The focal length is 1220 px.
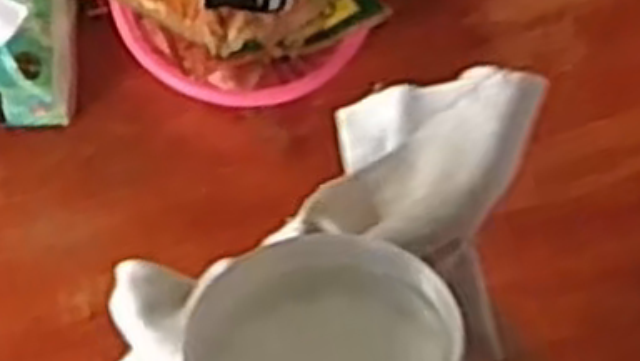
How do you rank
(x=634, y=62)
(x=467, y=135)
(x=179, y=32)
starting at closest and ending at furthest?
(x=467, y=135)
(x=179, y=32)
(x=634, y=62)

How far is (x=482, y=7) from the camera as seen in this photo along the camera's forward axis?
0.86 m

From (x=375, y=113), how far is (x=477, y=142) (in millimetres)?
61

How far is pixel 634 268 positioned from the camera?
2.754ft

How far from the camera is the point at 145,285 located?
37.9 cm

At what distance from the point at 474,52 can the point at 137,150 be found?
0.805ft

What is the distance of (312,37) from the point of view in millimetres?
782

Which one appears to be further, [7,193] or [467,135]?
[7,193]

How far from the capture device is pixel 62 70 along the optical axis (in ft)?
2.61

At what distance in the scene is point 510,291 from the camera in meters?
0.82

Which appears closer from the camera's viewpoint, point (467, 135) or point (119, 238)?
point (467, 135)

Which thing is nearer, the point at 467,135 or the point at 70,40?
the point at 467,135

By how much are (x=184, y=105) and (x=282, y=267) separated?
534 millimetres

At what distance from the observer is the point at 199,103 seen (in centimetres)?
82.2

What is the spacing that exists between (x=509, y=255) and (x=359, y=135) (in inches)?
17.66

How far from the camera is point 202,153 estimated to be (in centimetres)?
80.9

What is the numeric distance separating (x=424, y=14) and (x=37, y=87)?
10.85 inches

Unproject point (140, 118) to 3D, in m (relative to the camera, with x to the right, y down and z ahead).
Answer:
(-0.121, -0.042, 0.820)

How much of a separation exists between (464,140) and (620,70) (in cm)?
56.2

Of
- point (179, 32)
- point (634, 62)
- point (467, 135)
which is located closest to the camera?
point (467, 135)

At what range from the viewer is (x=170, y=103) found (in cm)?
82.3

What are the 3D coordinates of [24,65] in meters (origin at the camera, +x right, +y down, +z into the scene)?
(-0.189, -0.073, 0.773)

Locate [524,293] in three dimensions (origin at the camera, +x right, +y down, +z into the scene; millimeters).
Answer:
(135, 75, 821)
